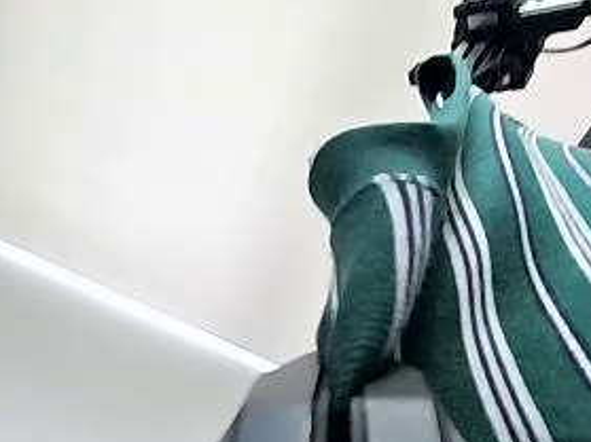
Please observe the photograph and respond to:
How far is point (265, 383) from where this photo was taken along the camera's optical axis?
0.073 m

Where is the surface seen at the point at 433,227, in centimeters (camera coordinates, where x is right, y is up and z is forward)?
(2.1, -0.1, 9.9)

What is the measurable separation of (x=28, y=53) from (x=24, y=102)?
0.078 m

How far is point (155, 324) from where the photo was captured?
1.175 metres

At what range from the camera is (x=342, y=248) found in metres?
0.090

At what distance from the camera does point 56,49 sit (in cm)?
104.2

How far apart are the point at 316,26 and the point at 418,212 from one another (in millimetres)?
922

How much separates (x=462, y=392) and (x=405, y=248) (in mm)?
23

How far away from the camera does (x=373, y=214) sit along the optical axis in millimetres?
93

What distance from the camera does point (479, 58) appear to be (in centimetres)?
50.0

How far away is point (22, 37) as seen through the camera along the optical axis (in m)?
1.042

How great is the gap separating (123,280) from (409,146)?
1.136 metres

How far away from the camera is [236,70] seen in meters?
1.014

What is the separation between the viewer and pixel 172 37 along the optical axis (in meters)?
1.009

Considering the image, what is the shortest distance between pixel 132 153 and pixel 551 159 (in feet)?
3.324

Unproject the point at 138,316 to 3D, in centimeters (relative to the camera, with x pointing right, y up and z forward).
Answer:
(-28.7, -17.6, 117.8)

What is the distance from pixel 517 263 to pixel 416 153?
0.027 meters

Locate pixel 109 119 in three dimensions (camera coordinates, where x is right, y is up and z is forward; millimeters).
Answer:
(-298, 160, 1074)
